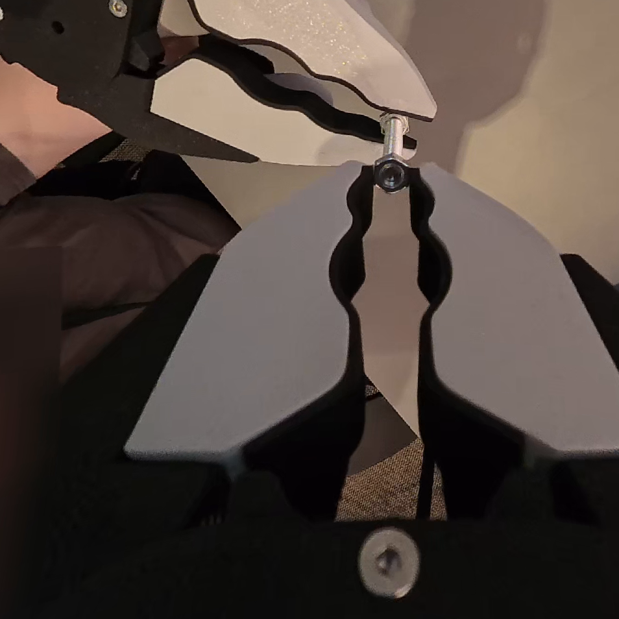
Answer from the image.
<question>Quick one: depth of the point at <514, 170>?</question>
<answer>about 427 mm</answer>
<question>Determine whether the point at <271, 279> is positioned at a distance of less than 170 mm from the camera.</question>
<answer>yes</answer>
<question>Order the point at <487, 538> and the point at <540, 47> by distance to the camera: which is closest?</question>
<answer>the point at <487, 538></answer>
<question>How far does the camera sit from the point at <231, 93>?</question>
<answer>about 169 mm</answer>
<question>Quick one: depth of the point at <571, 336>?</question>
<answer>about 77 mm</answer>
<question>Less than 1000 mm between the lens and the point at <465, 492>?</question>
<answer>yes</answer>
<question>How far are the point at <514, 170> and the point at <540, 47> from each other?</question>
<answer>about 107 mm</answer>
